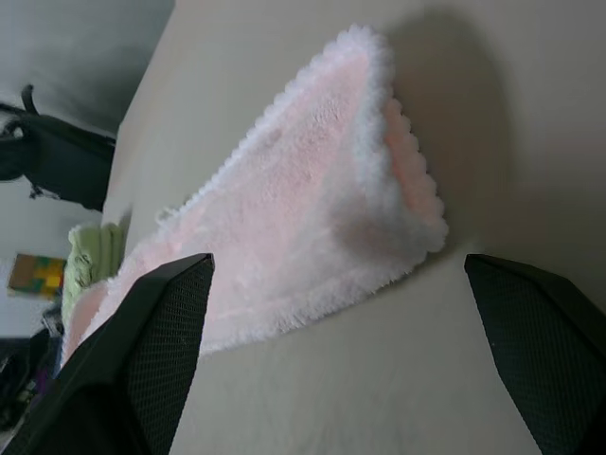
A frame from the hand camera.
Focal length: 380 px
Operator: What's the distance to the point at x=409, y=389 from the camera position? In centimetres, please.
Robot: 11 centimetres
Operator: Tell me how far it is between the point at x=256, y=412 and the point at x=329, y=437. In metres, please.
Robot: 0.05 metres
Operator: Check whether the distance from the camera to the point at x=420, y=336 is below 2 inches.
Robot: Nope
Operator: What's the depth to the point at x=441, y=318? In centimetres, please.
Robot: 10 centimetres
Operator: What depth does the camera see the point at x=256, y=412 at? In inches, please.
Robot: 7 inches
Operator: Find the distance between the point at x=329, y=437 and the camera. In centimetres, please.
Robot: 13 centimetres
